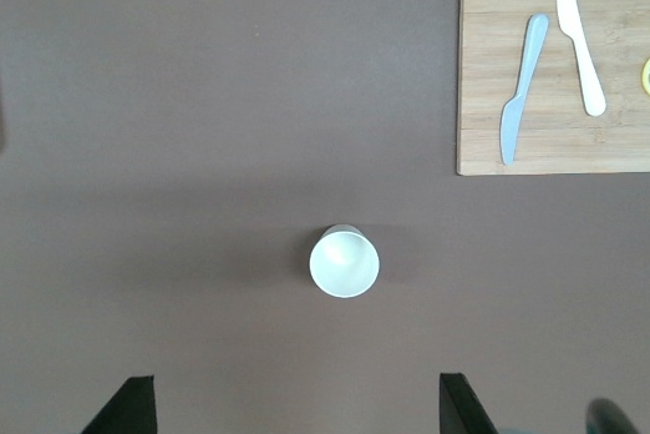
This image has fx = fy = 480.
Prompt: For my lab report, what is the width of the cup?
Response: 8.0 cm

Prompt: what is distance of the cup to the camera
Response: 56.5 cm

